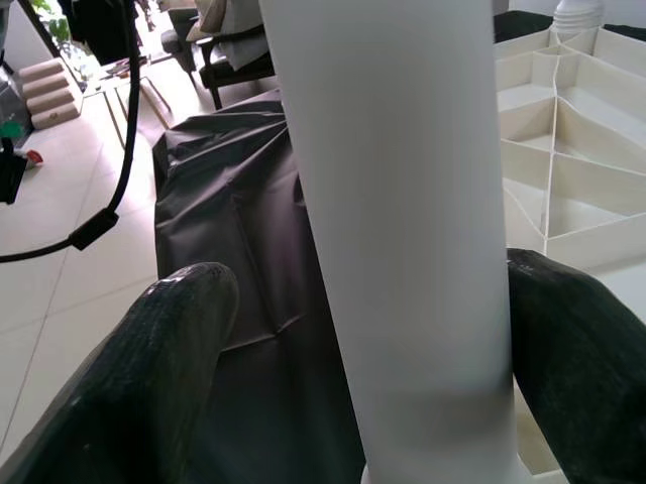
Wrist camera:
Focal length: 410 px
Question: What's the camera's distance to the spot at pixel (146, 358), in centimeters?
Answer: Roughly 6.1 cm

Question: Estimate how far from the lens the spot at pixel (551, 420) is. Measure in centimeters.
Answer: Roughly 7.1 cm

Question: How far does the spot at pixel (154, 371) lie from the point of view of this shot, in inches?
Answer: Roughly 2.4 in

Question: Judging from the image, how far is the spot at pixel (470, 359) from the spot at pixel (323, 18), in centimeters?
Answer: Roughly 6.2 cm

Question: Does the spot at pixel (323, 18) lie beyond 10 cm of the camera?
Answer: No

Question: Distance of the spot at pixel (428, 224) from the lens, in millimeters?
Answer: Roughly 66 mm

